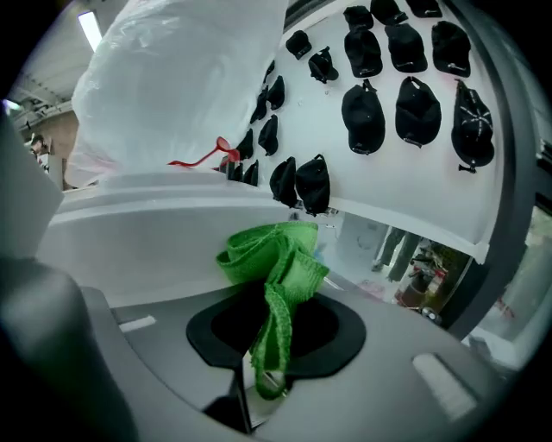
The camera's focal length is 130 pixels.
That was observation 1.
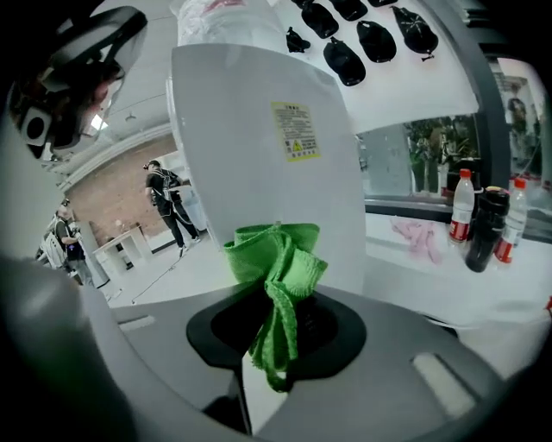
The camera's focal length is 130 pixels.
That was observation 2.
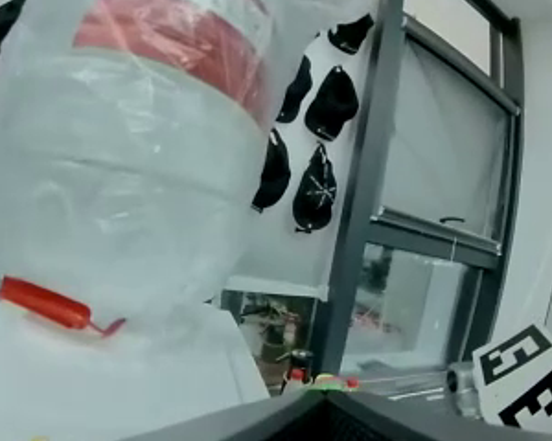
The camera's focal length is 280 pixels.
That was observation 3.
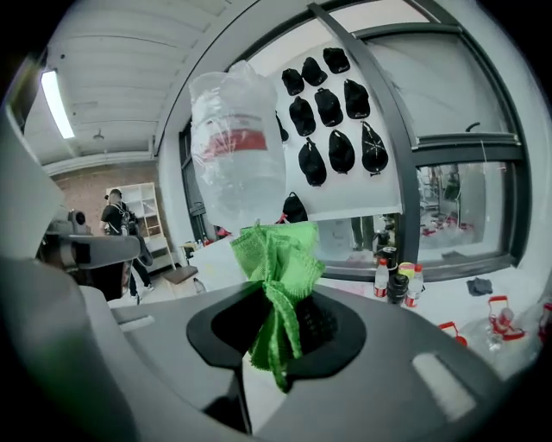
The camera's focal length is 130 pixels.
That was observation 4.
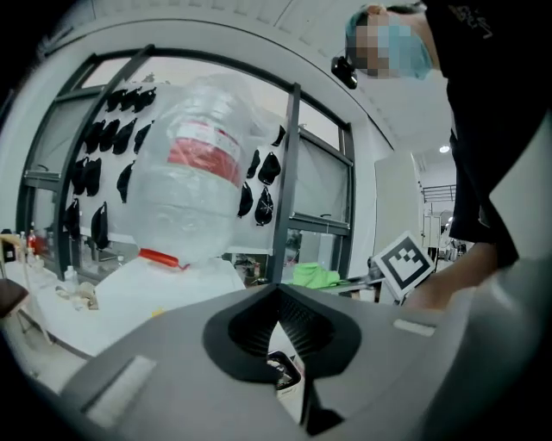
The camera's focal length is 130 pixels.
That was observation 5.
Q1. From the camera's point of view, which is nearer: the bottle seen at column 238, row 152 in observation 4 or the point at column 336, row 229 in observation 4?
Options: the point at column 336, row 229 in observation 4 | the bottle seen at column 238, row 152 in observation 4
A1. the bottle seen at column 238, row 152 in observation 4

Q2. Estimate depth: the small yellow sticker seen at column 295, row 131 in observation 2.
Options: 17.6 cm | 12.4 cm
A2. 12.4 cm

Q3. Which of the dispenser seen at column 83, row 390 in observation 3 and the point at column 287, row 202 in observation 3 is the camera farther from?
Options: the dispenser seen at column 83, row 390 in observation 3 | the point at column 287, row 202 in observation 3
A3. the point at column 287, row 202 in observation 3

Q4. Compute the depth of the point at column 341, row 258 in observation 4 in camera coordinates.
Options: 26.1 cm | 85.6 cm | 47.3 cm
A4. 85.6 cm

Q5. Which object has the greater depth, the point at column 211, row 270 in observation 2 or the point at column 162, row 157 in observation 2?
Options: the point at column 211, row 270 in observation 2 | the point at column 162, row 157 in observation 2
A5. the point at column 162, row 157 in observation 2

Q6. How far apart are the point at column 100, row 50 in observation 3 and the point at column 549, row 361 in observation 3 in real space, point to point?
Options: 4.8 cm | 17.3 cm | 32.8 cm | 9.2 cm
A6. 32.8 cm

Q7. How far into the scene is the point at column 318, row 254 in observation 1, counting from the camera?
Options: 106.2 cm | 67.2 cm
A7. 67.2 cm

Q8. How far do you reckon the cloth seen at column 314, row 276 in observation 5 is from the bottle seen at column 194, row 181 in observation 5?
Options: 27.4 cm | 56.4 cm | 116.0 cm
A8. 27.4 cm

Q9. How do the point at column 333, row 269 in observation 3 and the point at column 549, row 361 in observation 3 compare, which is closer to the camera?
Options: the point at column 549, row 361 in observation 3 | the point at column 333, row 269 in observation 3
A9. the point at column 549, row 361 in observation 3

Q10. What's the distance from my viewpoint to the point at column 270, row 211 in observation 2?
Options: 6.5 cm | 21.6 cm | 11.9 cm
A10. 11.9 cm

